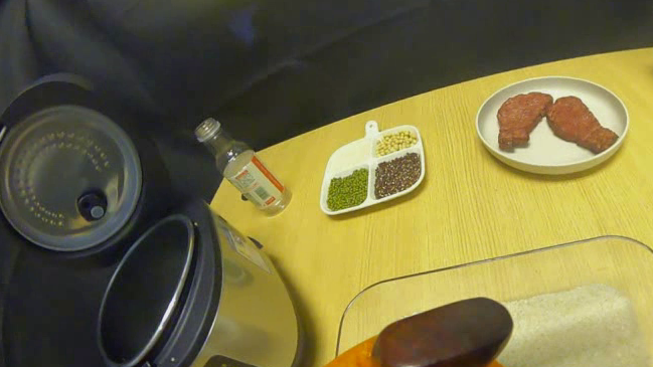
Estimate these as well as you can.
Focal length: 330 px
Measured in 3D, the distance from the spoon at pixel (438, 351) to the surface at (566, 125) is 383 millimetres.
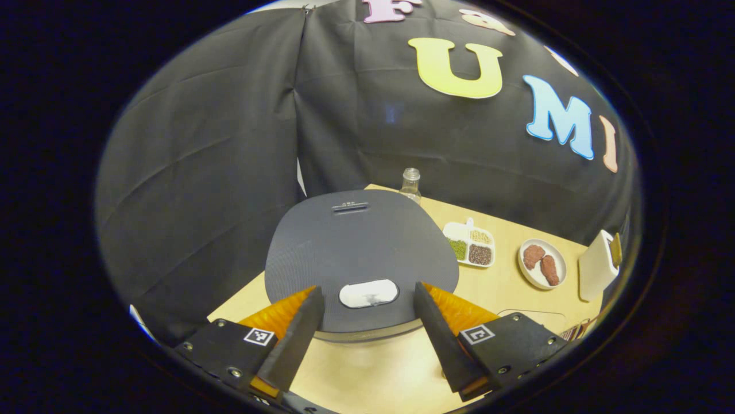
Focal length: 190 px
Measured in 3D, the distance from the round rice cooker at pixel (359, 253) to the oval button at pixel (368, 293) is 58 millimetres.
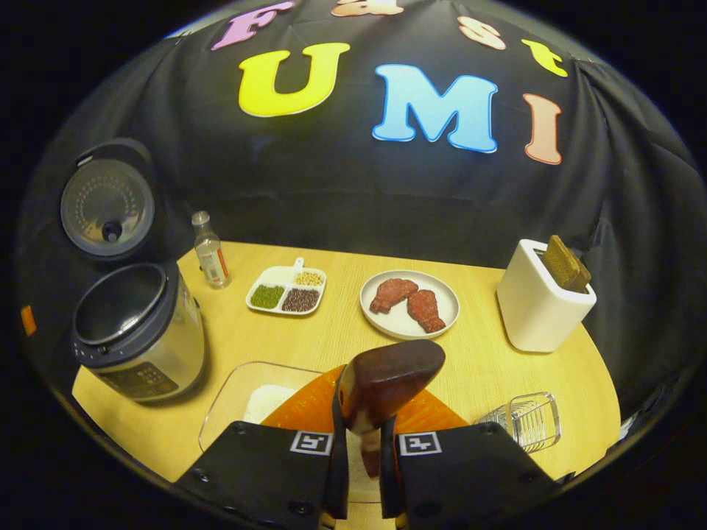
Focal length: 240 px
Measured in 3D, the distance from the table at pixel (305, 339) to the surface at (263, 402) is 154 millimetres.
